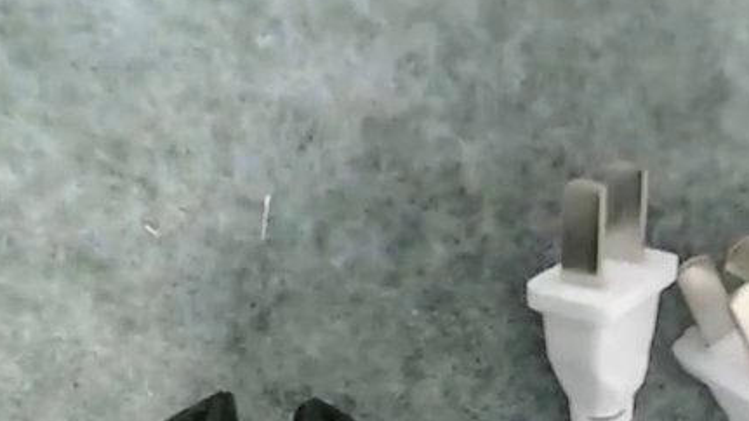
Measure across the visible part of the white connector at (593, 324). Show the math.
Real size ≈ 2.0 cm
Edges: (535, 311), (652, 338)
Size in the image = sqrt((652 - 535)^2 + (338 - 311)^2) = 120 px
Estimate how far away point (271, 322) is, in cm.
12.9
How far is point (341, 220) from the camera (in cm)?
12.7
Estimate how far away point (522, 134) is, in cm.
12.7
